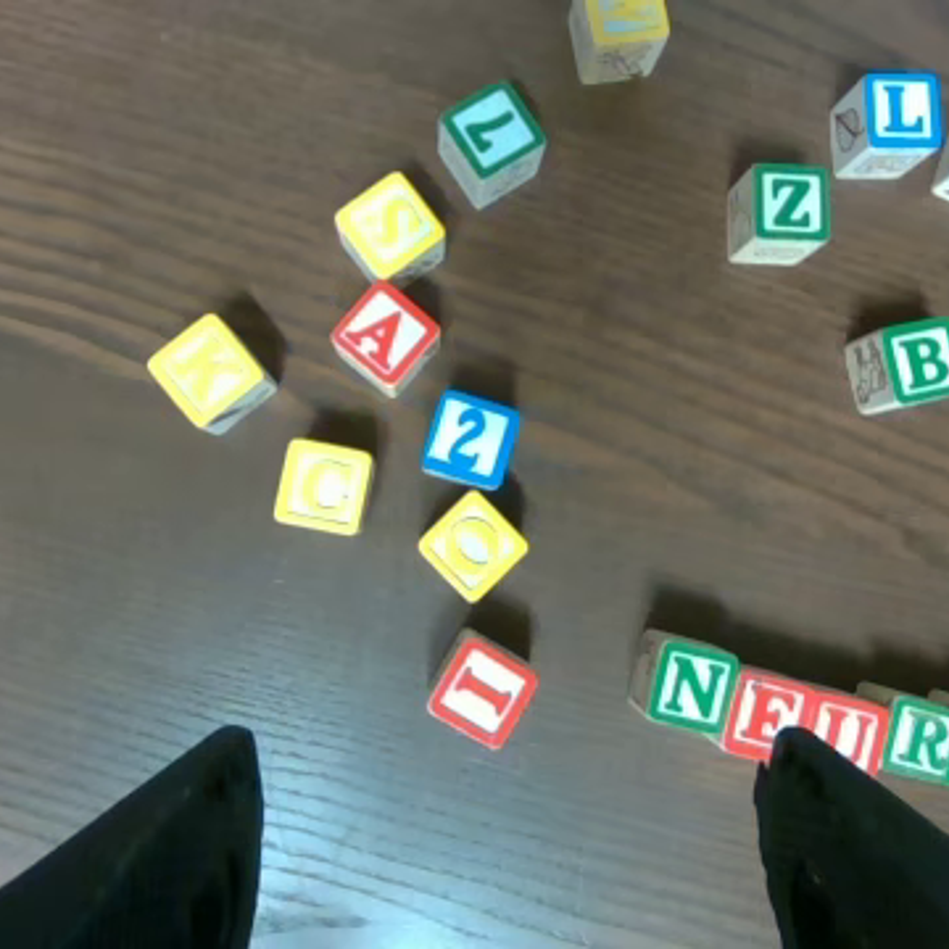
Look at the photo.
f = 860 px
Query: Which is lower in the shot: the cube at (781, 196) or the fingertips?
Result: The fingertips
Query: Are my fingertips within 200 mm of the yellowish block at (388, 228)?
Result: No
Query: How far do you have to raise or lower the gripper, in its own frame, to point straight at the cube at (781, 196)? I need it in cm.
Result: Up 2.5 cm
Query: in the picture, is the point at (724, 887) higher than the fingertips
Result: No
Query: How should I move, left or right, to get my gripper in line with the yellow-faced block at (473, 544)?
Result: Left
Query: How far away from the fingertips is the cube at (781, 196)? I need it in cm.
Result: 28.8 cm
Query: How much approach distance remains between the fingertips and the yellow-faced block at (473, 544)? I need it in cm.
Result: 19.4 cm
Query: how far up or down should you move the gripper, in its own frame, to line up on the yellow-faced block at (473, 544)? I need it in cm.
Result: Down 8.5 cm
